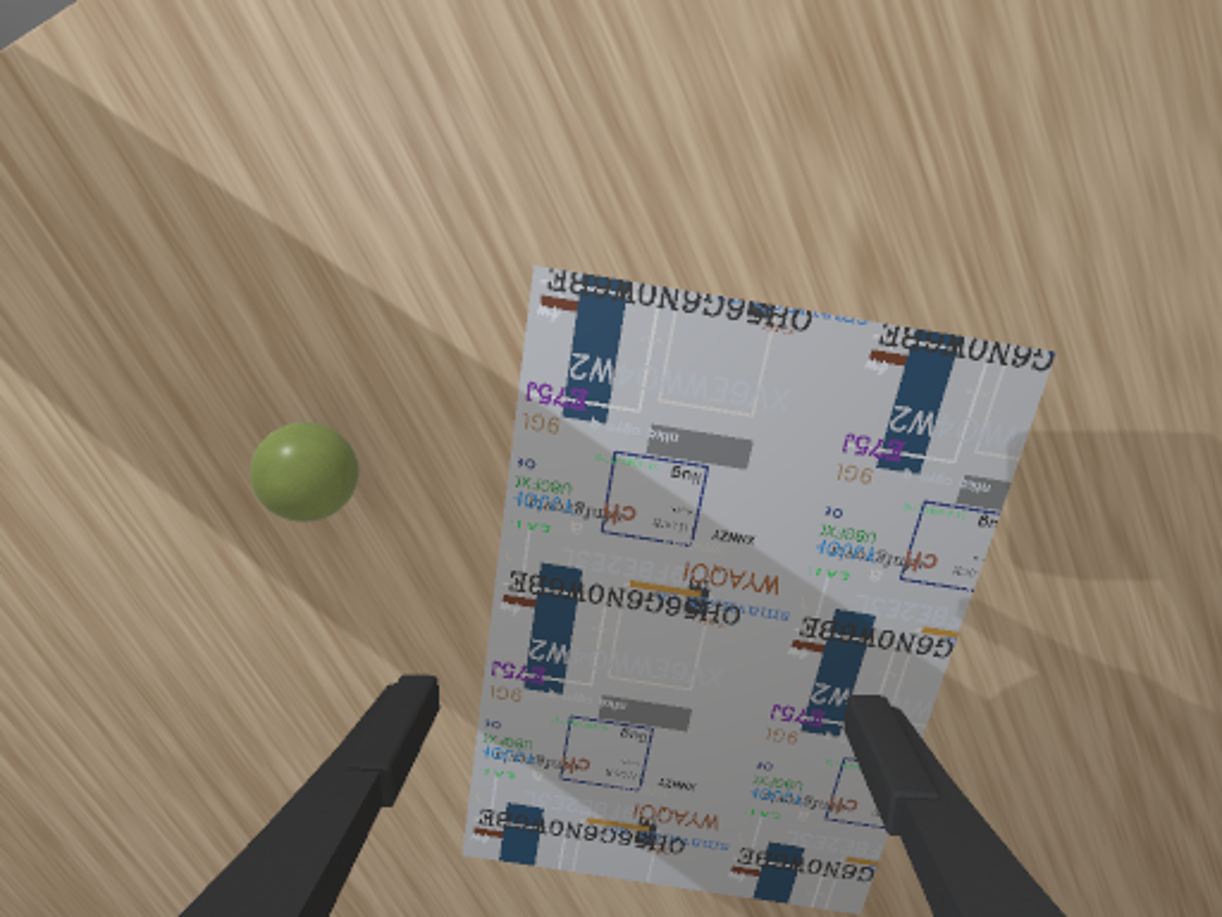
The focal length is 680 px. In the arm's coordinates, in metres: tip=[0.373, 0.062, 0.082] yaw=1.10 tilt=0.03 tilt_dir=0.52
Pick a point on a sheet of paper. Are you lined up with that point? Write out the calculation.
Sheet of paper: at (726, 579)
Going straight down, the gripper lands at: (634, 438)
Gap right in the image ~ 0.042 m
Gap up in the image ~ -0.064 m
Image right, in the arm's axes = (cos(yaw), sin(yaw)) = (cos(1.10), sin(1.10)) = (0.454, 0.891)
Image up, in the arm's axes = (-sin(yaw), cos(yaw)) = (-0.891, 0.454)
Move = gap right * image right + gap up * image up = 0.042 * (0.454, 0.891) + (-0.064) * (-0.891, 0.454) = (0.076, 0.008) m
Target = tip + move = (0.373, 0.062) + (0.076, 0.008) = (0.449, 0.070) m
Length of the move = sqrt(0.076**2 + 0.008**2) = 0.076 m
Lined up (within 0.02 m)? 0.076 >= 0.02, so no
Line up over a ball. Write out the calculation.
Ball: at (304, 471)
Going straight down, the gripper lands at: (634, 438)
Gap right in the image ~ -0.123 m
Gap up in the image ~ -0.005 m
Image right, in the arm's axes = (cos(yaw), sin(yaw)) = (cos(1.10), sin(1.10)) = (0.454, 0.891)
Image up, in the arm's axes = (-sin(yaw), cos(yaw)) = (-0.891, 0.454)
Move = gap right * image right + gap up * image up = -0.123 * (0.454, 0.891) + (-0.005) * (-0.891, 0.454) = (-0.051, -0.112) m
Target = tip + move = (0.373, 0.062) + (-0.051, -0.112) = (0.322, -0.050) m
Length of the move = sqrt((-0.051)**2 + (-0.112)**2) = 0.123 m
Already lined up (within 0.02 m)? 0.123 >= 0.02, so no
